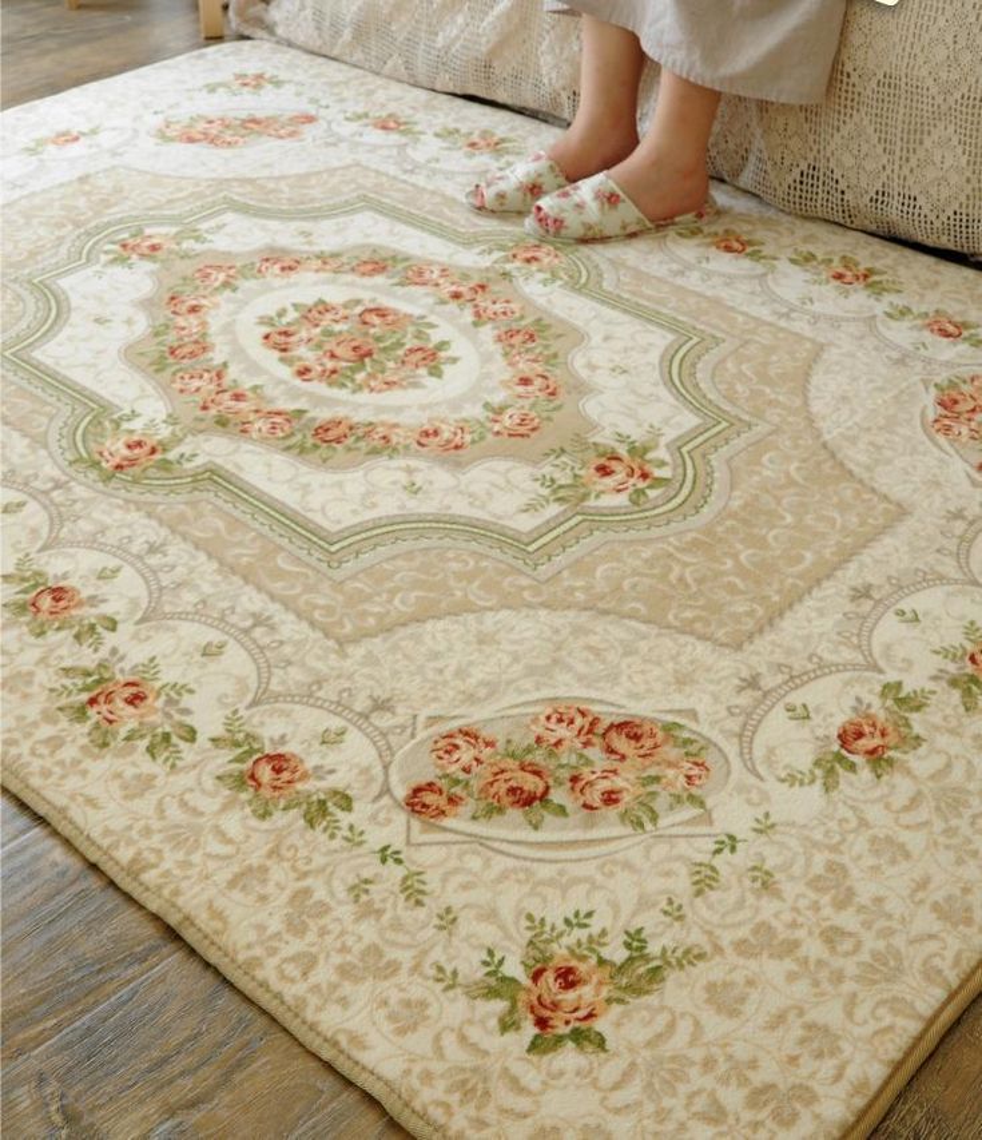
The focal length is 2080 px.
Tell me the distance from the camera to the pair of slippers.
~2.55 metres.
Range to the surface at (922, 866)?
~1.80 metres.
The surface at (250, 953) is less than 0.9 metres from camera, true? (yes/no)
No.
How far does the surface at (215, 626) lie from the point of view of this shot?
~1.97 metres.
Find the distance between the surface at (627, 862) and the camera.
~1.80 metres.
If I drew a straight line from the pair of slippers at (568, 205) to the surface at (627, 862), how long would it be?
~1.02 metres.
Measure the straight-line distance from the surface at (250, 953) to the surface at (215, 626).
~0.36 metres.
